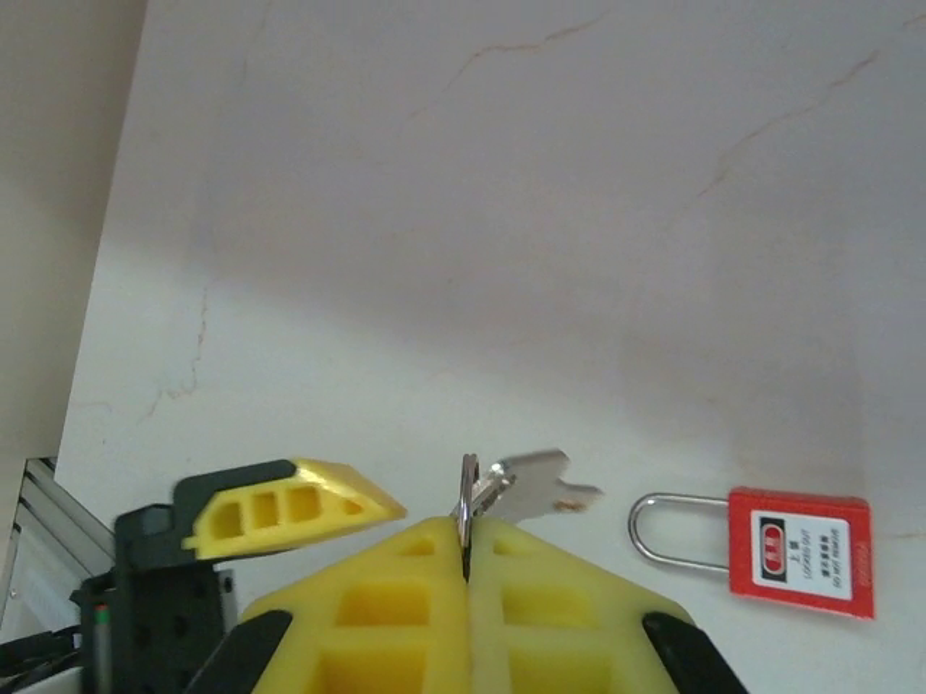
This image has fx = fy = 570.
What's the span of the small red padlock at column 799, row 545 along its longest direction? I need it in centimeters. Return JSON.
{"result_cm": 8.9}
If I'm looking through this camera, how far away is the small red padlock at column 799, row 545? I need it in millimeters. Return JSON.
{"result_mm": 202}
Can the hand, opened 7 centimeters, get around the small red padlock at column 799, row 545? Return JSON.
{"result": true}
